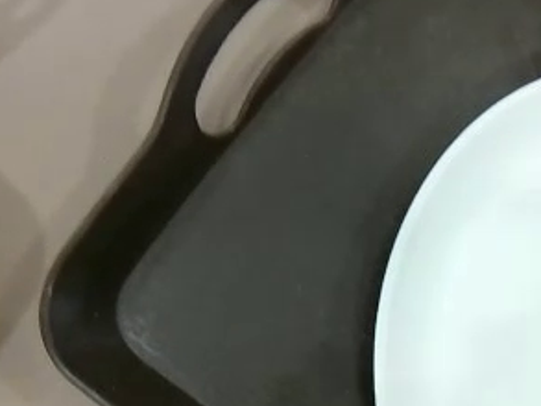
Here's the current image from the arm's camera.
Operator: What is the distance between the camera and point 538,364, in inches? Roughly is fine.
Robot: 9 inches or so.
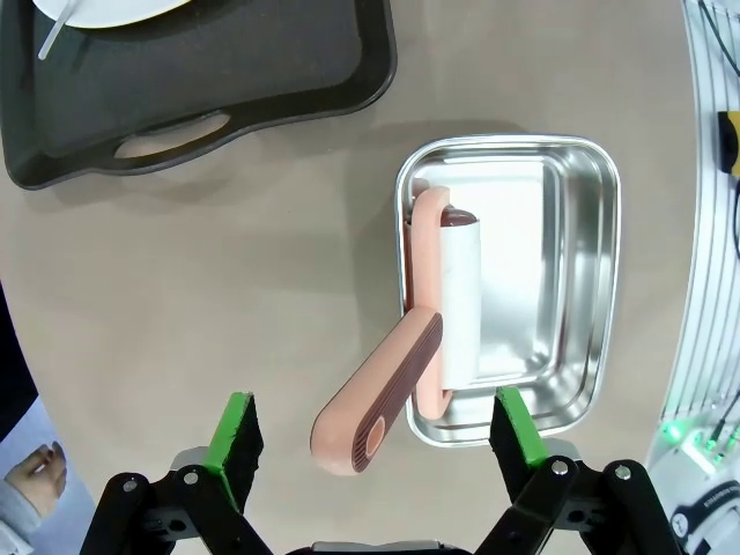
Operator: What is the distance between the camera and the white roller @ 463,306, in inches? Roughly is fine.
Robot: 9 inches or so.
